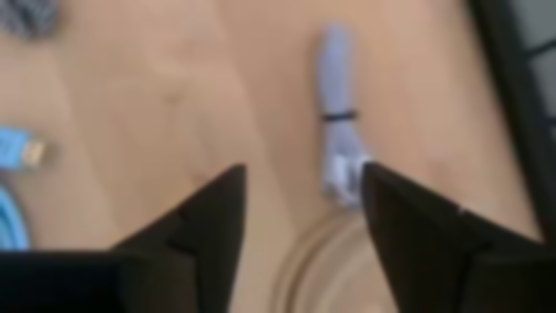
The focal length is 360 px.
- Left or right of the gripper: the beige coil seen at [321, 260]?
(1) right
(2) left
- 1
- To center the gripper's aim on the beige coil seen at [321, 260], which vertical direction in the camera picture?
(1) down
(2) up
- 1
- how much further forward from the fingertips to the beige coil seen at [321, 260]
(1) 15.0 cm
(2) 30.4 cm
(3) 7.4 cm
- 3
